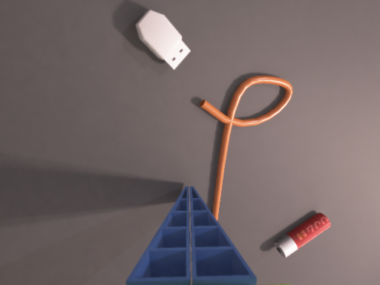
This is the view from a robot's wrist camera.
Input: For this image, determine the depth of point (334, 92). Answer in cm. Roughly is fine.
Output: 21
Input: Checking: how far is point (234, 171) from my camera right now, in cm? Roughly is fine.
Output: 20
Input: What's the depth of the battery at (302, 234) in this frame, in cm? Roughly is fine.
Output: 26
Input: Point (234, 171) from the plug at (161, 38), distance, in cm? Roughly is fine.
Output: 12
